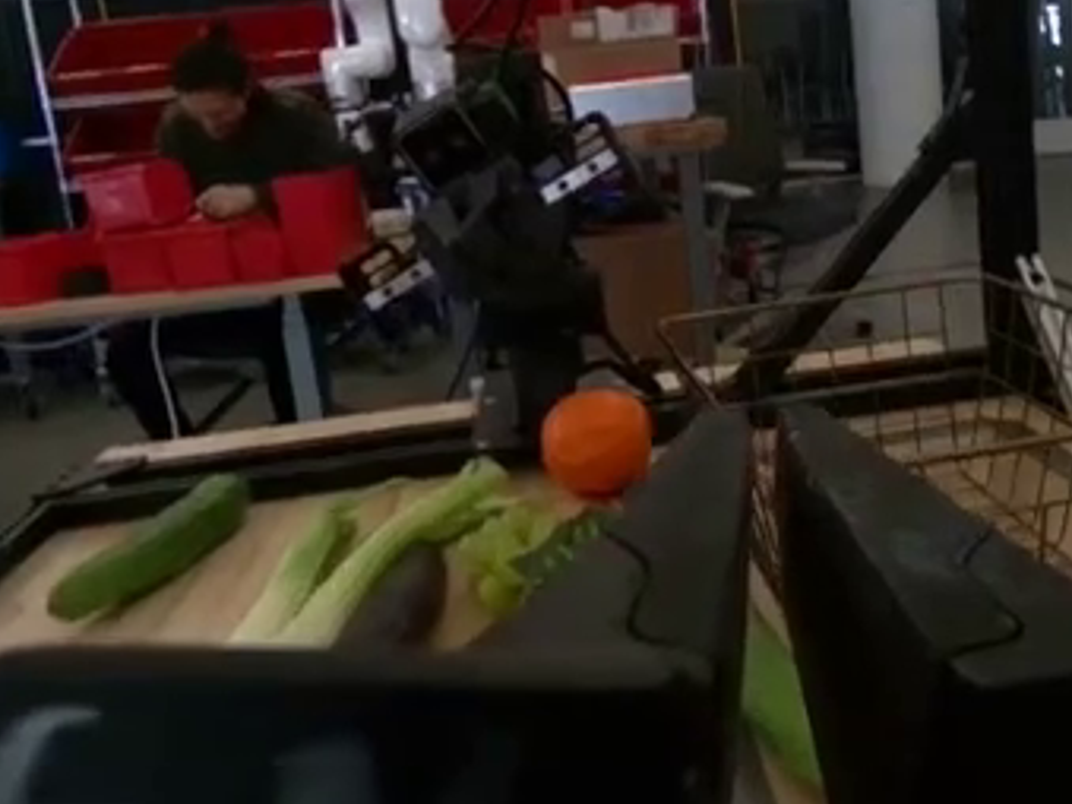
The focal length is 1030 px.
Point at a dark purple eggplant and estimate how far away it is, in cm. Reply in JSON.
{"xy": [393, 621], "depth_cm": 49.6}
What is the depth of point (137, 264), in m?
2.149
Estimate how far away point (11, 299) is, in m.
2.189
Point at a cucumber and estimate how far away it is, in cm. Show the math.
Pixel: (188, 530)
Edges: (57, 619), (248, 488)
Apparent size = √((248 - 57)² + (619 - 488)²) = 232 px
True size ≈ 14.9 cm
Depth = focal length · true size / apparent size = 1030 · 14.9 / 232 = 66.2 cm
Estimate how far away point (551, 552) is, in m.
0.489
